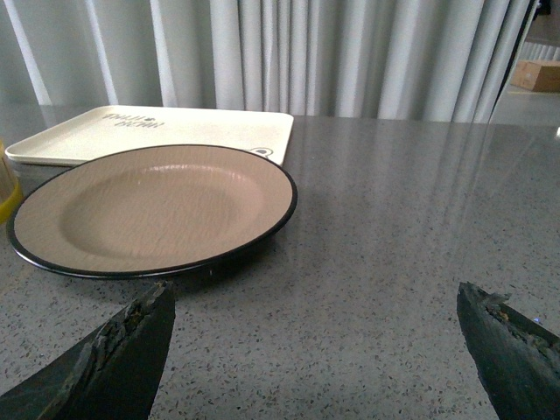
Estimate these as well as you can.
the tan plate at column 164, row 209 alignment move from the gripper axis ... left 12 cm; down 9 cm
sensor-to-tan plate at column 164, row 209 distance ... 33 cm
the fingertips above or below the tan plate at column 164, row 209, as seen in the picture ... below
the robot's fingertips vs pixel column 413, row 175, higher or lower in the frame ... lower
